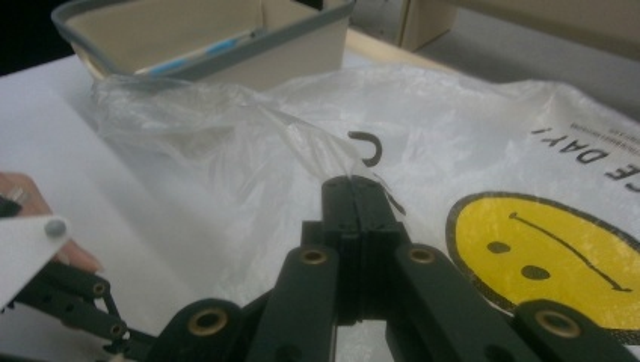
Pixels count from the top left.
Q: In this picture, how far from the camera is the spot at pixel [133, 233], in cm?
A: 26.2 cm
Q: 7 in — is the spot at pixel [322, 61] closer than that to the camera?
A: no
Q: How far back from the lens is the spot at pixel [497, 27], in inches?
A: 83.0 in
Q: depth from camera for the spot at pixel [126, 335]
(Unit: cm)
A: 17.4 cm
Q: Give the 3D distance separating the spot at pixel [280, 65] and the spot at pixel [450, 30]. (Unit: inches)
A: 82.4 in
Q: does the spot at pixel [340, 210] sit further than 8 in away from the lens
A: no
